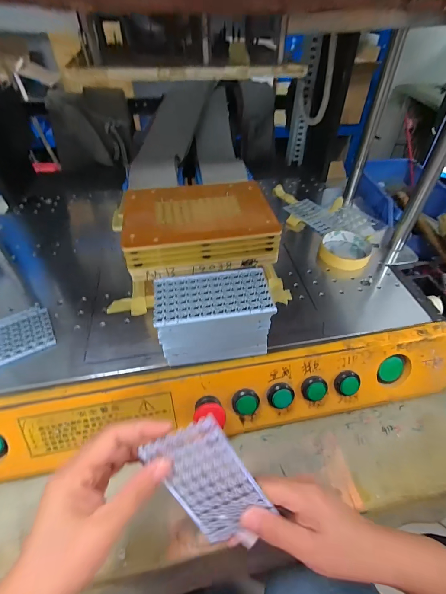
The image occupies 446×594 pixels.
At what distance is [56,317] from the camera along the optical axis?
0.40m

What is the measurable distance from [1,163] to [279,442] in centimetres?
66.9

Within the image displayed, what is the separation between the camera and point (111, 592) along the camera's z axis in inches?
11.18

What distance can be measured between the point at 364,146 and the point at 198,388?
0.52 meters

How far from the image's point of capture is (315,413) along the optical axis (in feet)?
1.20

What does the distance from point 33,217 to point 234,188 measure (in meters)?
0.39

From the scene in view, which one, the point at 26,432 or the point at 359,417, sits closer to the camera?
the point at 26,432

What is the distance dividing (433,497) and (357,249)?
1.197 feet

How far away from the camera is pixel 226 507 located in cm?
24.3

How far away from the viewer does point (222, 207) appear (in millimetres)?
419

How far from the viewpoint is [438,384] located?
376mm

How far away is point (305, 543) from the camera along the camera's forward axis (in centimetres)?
22.2

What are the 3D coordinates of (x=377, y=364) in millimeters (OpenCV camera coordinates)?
(198, 86, 360)

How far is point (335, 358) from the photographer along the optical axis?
0.35 meters

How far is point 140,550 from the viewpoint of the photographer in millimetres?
293

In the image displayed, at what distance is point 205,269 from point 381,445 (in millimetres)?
314

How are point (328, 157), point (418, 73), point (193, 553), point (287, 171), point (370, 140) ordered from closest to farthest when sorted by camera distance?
point (193, 553) → point (370, 140) → point (328, 157) → point (287, 171) → point (418, 73)

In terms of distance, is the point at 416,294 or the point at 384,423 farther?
the point at 416,294

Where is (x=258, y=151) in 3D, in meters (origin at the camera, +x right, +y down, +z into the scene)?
(0.096, -0.376, 0.776)

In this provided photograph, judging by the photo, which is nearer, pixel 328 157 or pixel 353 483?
pixel 353 483

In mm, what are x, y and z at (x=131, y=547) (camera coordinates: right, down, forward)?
(-90, 249, 293)

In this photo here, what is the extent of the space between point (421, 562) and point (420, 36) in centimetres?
240.4

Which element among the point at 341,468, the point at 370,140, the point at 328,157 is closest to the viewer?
the point at 341,468
